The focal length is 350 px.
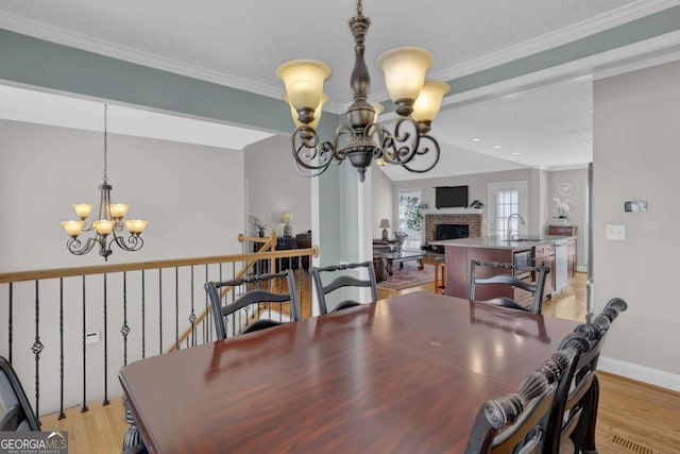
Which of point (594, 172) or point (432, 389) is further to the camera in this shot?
point (594, 172)

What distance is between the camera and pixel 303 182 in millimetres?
9062

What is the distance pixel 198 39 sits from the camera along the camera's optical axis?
2.31 m

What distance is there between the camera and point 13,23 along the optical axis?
204 cm

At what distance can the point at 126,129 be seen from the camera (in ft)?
14.3

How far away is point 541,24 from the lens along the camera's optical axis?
218 centimetres

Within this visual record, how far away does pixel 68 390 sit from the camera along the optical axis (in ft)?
14.0

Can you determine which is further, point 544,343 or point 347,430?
point 544,343

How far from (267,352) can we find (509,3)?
7.21ft

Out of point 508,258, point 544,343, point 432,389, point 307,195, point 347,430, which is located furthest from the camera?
point 307,195

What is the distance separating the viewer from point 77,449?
1983 millimetres

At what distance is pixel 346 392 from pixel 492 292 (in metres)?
3.82

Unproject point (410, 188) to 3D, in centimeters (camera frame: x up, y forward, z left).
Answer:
(120, 1111, -221)

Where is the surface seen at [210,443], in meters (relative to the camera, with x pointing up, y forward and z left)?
(-0.50, 0.82, 0.30)

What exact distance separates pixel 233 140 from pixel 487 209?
22.4ft

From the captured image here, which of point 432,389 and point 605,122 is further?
point 605,122

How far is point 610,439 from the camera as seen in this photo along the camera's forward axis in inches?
76.1

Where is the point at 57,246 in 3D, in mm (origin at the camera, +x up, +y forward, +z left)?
(-222, 4113, 3274)

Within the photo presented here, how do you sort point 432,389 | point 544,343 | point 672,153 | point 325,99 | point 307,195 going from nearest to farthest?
1. point 432,389
2. point 544,343
3. point 325,99
4. point 672,153
5. point 307,195

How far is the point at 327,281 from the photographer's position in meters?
3.74

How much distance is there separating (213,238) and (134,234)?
4.41 ft

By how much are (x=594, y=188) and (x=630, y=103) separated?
64cm

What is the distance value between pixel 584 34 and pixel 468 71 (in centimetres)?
75
